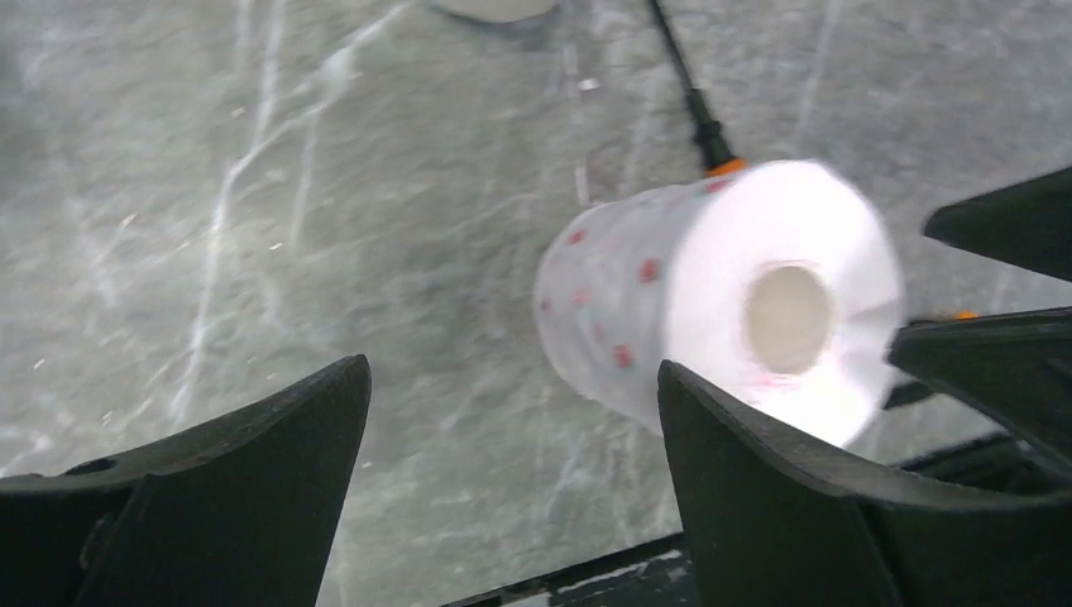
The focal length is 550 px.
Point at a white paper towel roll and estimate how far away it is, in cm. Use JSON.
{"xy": [719, 275], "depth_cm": 17.5}
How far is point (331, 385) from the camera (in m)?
0.121
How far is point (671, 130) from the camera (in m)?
0.299
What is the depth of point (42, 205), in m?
0.208
